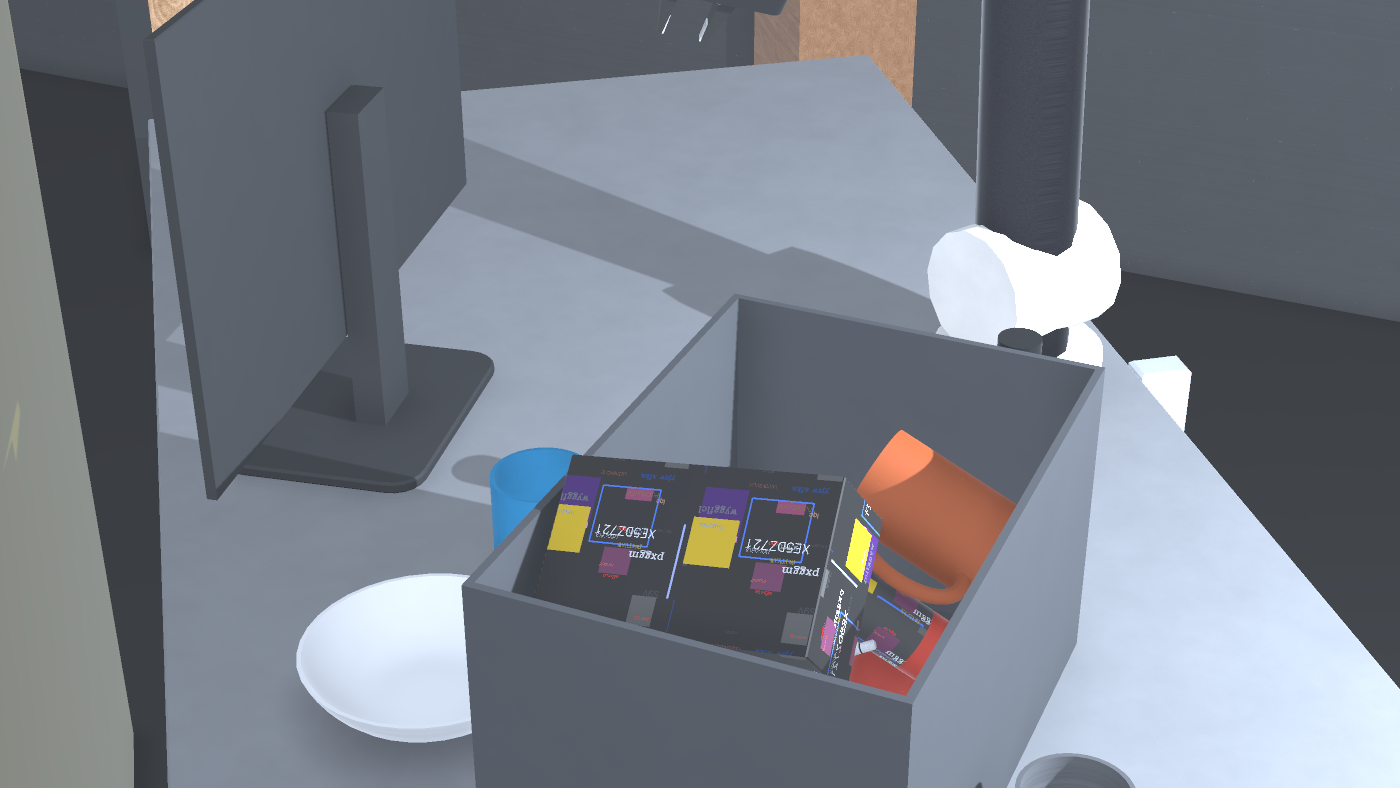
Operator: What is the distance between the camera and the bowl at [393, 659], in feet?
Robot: 4.8 feet
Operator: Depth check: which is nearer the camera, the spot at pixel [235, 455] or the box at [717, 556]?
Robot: the box at [717, 556]
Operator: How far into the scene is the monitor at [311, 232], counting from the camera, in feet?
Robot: 5.3 feet
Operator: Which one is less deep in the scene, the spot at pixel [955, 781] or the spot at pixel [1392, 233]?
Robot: the spot at pixel [955, 781]
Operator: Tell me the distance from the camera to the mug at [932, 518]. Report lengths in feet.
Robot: 4.4 feet
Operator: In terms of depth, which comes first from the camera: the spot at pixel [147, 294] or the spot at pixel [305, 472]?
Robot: the spot at pixel [305, 472]
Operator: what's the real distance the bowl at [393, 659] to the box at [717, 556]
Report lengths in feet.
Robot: 1.2 feet
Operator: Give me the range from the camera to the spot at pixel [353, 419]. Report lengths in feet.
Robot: 5.7 feet
